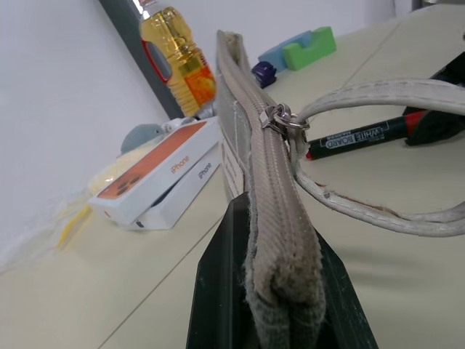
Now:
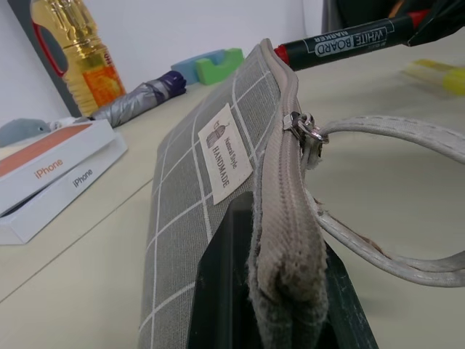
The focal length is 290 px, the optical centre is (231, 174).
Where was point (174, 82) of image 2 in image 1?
[264, 72]
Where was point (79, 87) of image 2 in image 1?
[181, 90]
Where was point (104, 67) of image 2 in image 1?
[201, 68]
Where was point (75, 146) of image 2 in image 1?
[197, 143]
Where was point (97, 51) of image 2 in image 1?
[194, 55]
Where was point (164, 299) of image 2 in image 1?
hidden
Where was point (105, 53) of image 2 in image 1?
[201, 55]
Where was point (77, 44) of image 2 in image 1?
[177, 52]
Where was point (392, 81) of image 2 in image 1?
out of view
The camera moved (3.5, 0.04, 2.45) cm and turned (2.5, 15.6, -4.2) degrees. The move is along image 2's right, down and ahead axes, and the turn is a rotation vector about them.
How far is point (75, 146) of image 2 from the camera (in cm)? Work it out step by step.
Match in image 1: (197, 143)
Lens distortion: small
Corrected for the turn = (197, 143) rotated by (-2.5, -15.6, 4.2) degrees = (115, 148)
Shift in x = 115 - 75 = 40 px
Pixels from centre = 115 - 231 = -116 px
Depth = (focal length * move right - pixels from centre * move ahead) / shift = (290 * 3.5 - (-116) * 2.45) / 40 = (1015 - (-284.2)) / 40 = 1299.2 / 40 = 32.5 cm
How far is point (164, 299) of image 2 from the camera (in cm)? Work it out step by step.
Match in image 1: hidden, so can't triangulate
Depth: about 11.2 cm
